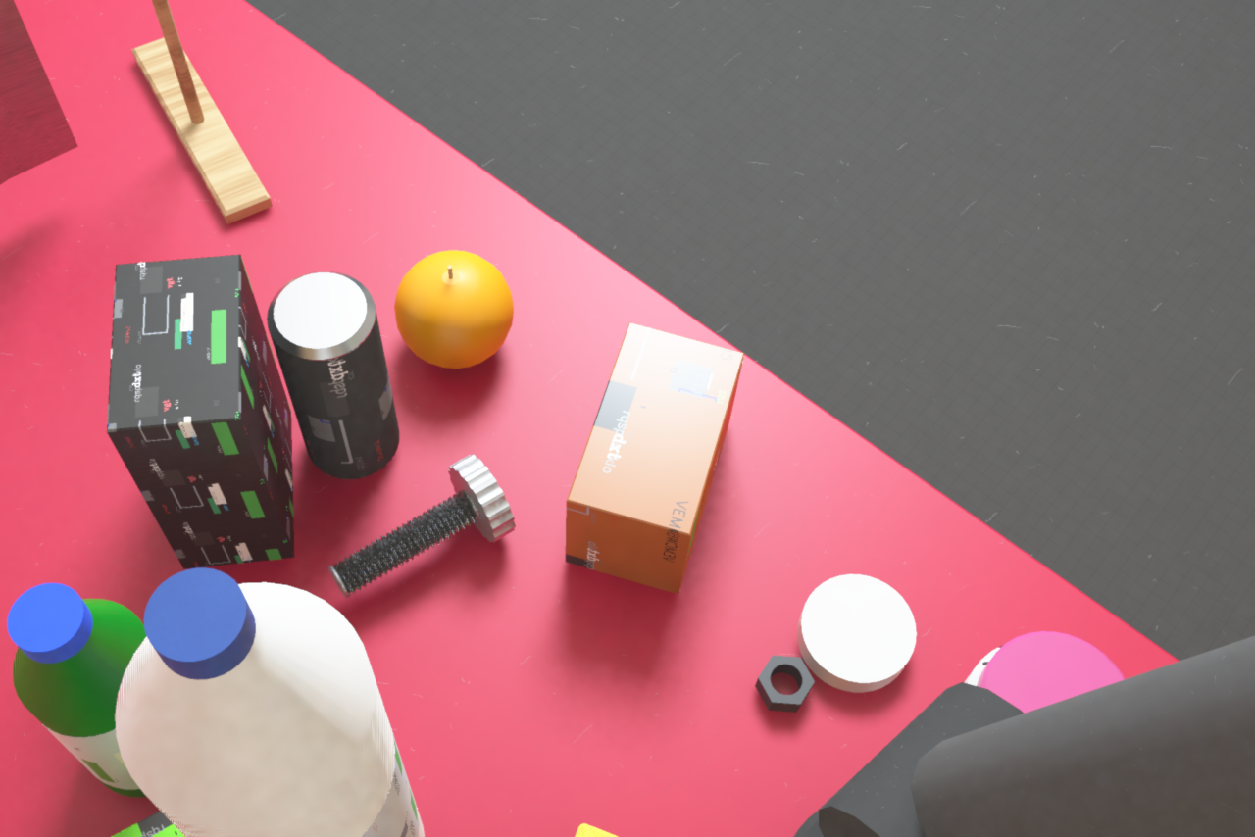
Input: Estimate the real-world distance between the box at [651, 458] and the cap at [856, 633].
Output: Roughly 145 mm in a straight line.
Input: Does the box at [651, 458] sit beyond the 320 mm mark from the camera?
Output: Yes.
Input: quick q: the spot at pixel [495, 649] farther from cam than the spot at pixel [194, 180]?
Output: No.
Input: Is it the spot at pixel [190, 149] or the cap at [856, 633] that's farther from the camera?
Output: The spot at pixel [190, 149] is the farther one.
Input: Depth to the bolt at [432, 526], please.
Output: Estimated at 745 mm.
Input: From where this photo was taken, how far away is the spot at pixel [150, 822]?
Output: Maybe 660 mm.
